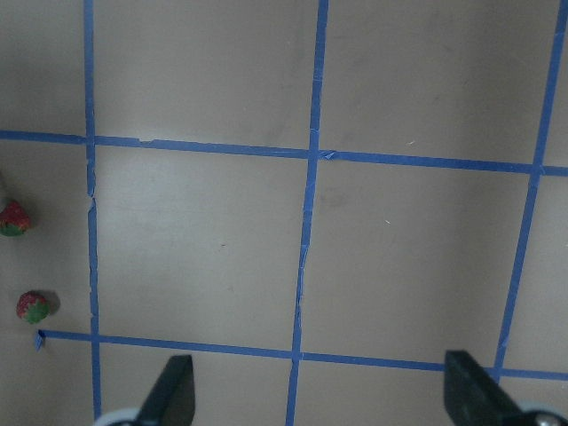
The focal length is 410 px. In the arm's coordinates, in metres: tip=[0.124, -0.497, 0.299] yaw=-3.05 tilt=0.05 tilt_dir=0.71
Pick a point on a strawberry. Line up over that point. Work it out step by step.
Strawberry: pixel (32, 308)
Going straight down, the gripper lands at: (310, 229)
Offset right in the image ≈ -0.318 m
Offset up in the image ≈ -0.083 m
Image right, in the arm's axes = (cos(yaw), sin(yaw)) = (cos(-3.05), sin(-3.05)) = (-0.996, -0.091)
Image up, in the arm's axes = (-sin(yaw), cos(yaw)) = (0.091, -0.996)
Move = offset right × image right + offset up × image up = -0.318 × (-0.996, -0.091) + (-0.083) × (0.091, -0.996) = (0.309, 0.112) m
New position = tip + move = (0.124, -0.497) + (0.309, 0.112) = (0.433, -0.385) m
Distance to move = √(0.309² + 0.112²) = 0.329 m
Lined up already (within 0.02 m)? 0.329 ≥ 0.02, so no
